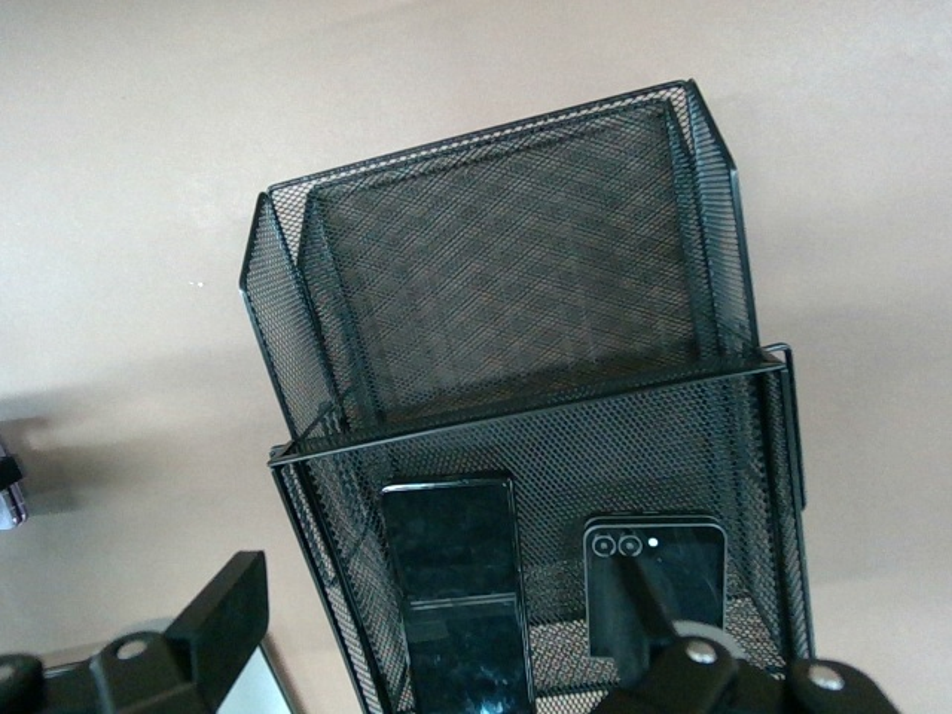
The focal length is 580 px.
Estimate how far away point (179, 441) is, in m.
0.46
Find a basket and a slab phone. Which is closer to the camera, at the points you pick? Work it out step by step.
Basket: pixel (506, 298), depth ≈ 40.5 cm
Slab phone: pixel (454, 595), depth ≈ 31.7 cm
Compare the depths: 31.7 < 40.5
Closer: slab phone
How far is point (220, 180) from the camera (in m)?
0.40
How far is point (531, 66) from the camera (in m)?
0.37
